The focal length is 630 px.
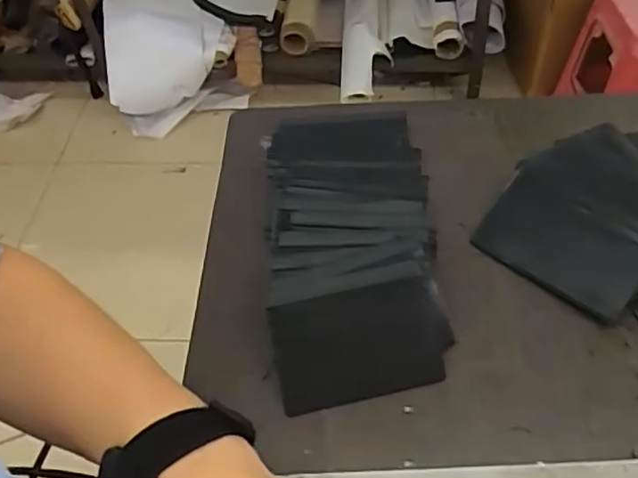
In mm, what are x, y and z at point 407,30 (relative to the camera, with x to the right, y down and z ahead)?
(262, -616, 1804)

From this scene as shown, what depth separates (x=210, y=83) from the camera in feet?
6.492

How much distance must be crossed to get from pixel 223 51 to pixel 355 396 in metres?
1.605

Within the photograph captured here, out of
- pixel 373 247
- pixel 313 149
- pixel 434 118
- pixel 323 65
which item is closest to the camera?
pixel 373 247

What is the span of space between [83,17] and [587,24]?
1.433 metres

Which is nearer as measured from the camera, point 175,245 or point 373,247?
point 373,247

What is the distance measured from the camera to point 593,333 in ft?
1.353

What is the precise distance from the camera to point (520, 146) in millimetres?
507

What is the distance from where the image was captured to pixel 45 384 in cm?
31.3

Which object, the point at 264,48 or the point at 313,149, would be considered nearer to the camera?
the point at 313,149

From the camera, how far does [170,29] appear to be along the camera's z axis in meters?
1.830

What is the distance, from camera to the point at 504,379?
1.312ft

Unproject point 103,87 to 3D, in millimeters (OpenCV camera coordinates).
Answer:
(-680, -482, 1970)

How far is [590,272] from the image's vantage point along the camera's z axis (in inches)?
16.91

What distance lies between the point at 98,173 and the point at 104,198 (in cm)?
8.1

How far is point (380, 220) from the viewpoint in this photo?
1.462 ft

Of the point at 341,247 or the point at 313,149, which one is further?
the point at 313,149

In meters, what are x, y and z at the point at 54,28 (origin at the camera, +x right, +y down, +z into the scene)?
(-0.794, -0.637, 1.857)

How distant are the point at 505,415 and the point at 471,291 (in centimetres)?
8.5

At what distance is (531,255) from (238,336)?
0.210m

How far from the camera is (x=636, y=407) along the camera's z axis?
0.385m

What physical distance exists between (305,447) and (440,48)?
1.618m

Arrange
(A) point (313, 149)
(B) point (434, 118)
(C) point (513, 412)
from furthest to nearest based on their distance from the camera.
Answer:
1. (B) point (434, 118)
2. (A) point (313, 149)
3. (C) point (513, 412)
